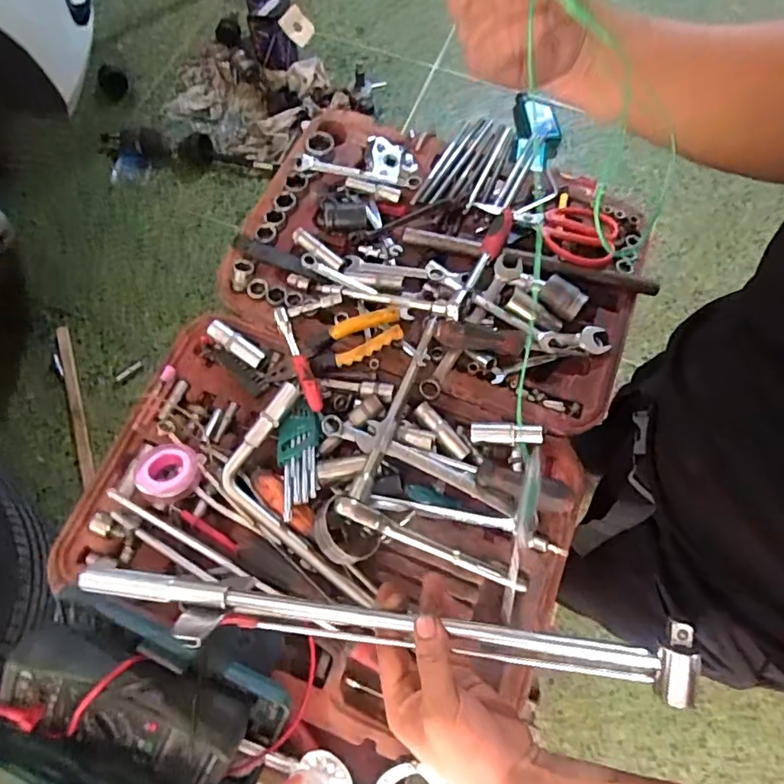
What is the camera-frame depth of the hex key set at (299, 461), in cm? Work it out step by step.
Edge pixels: (297, 402), (290, 521)
Real size across the view ≈ 13.0 cm
Size in pixels = √((297 - 290)² + (521 - 402)²) = 119 px
Focal length ≈ 540 px
Depth = focal length · real size / size in pixels = 540 · 13.0 / 119 = 59.0 cm
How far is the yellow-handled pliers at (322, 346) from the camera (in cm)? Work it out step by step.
Edge pixels: (265, 377), (397, 308)
Real size across the view ≈ 17.7 cm
Size in pixels = √((397 - 265)² + (377 - 308)²) = 149 px
Depth = focal length · real size / size in pixels = 540 · 17.7 / 149 = 64.1 cm
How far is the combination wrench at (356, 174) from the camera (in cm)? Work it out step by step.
Edge pixels: (296, 161), (418, 183)
Real size across the view ≈ 17.1 cm
Size in pixels = √((418 - 296)² + (183 - 161)²) = 124 px
Depth = focal length · real size / size in pixels = 540 · 17.1 / 124 = 74.5 cm
